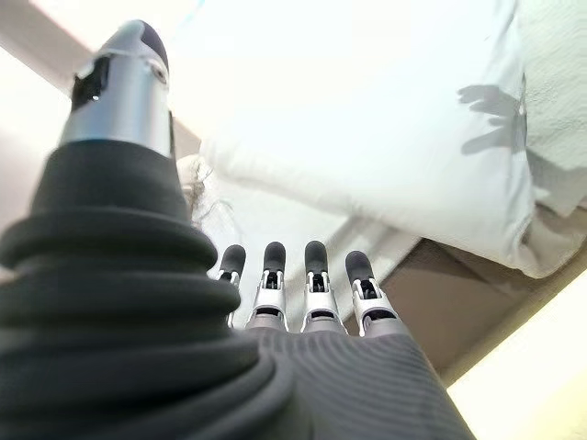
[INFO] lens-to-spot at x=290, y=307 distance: 58.0 cm.
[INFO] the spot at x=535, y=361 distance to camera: 53.1 cm.
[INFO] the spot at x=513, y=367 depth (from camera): 54.3 cm.
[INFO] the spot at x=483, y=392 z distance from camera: 55.0 cm.
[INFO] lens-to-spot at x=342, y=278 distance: 57.2 cm.
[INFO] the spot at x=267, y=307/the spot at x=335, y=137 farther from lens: The spot at x=335, y=137.
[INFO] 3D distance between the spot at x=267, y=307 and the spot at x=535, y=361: 64.7 cm.
